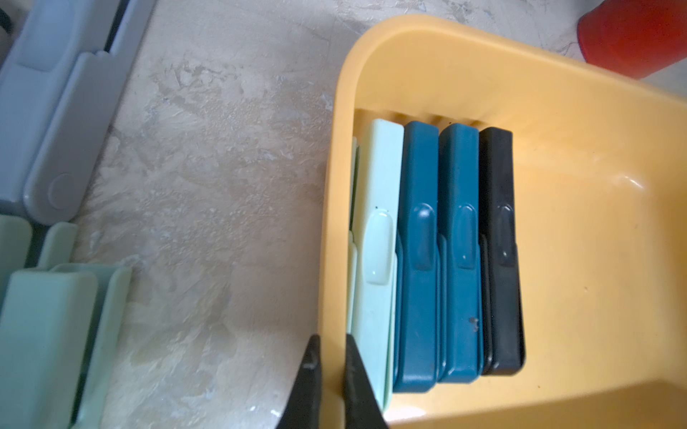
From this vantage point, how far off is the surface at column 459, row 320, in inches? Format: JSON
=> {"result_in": 5.1}
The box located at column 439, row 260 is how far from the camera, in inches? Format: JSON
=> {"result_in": 5.4}
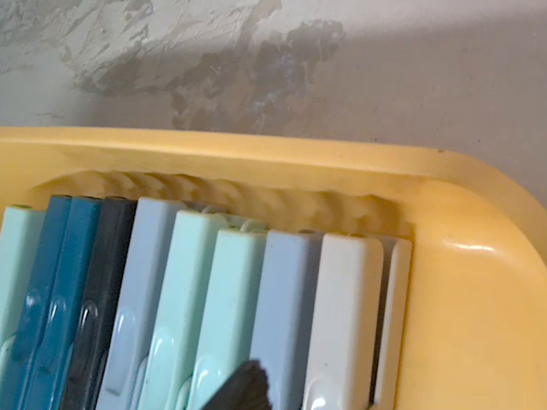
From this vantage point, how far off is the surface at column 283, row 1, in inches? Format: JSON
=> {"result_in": 10.6}
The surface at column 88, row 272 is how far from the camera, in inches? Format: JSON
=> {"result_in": 11.1}
